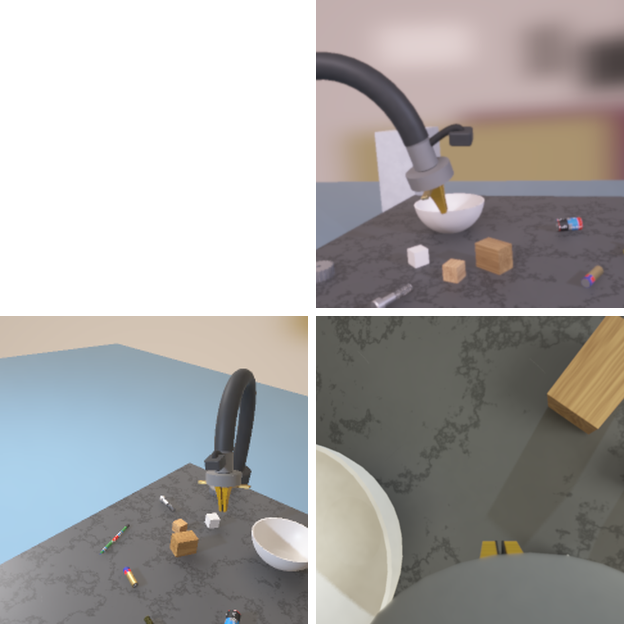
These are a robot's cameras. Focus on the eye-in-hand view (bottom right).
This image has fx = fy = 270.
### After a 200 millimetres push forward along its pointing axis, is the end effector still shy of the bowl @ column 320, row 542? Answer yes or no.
no

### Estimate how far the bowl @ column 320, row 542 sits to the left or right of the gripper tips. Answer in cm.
I'd say 15.8 centimetres to the left.

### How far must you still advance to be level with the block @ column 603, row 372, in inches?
Close to 1.8 inches.

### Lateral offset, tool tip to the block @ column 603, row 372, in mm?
Approximately 58 millimetres to the right.

